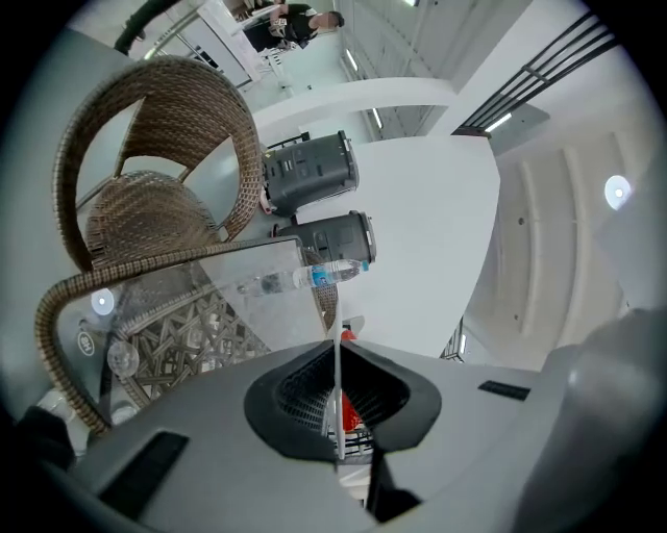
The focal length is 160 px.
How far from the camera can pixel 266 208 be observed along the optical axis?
51.67 inches

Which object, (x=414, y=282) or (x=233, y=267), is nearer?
(x=233, y=267)

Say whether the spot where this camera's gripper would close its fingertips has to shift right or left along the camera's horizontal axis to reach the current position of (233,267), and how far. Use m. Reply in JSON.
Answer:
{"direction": "left", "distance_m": 0.163}

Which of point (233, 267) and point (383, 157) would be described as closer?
point (233, 267)

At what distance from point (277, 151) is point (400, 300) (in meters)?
2.244

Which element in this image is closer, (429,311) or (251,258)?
(251,258)

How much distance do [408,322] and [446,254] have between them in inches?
43.01

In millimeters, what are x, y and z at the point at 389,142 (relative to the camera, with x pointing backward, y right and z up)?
(-1647, 700, 1565)

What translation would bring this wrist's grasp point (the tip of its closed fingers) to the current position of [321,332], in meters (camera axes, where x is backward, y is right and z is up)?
(-0.422, -0.054, -0.191)

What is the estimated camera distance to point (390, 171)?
1720mm

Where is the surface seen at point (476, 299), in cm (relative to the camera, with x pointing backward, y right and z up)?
(-457.9, 528.3, -130.8)

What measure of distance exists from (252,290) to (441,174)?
2.401 m

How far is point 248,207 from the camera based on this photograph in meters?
0.452

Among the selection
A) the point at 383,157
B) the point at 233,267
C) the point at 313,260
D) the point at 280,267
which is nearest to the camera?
the point at 233,267

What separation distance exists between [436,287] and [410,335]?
82.9 centimetres

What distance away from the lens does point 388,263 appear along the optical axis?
194.2 centimetres

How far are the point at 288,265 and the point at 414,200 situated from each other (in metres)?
1.924

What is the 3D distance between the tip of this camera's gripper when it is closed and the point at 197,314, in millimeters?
171

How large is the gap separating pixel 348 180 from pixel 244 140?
109.5 centimetres

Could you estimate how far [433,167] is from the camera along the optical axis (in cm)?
164.0

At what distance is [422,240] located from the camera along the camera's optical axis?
1844 millimetres

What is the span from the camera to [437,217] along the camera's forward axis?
1.763m

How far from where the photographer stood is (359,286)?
2.031 m

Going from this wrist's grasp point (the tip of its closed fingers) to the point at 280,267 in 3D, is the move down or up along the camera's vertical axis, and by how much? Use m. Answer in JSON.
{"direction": "up", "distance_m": 0.046}

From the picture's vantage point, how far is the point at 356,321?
1632 mm

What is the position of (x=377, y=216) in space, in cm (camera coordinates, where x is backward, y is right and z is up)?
(-184.3, 53.2, 59.3)

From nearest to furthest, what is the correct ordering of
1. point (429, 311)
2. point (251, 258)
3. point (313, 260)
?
point (251, 258), point (313, 260), point (429, 311)
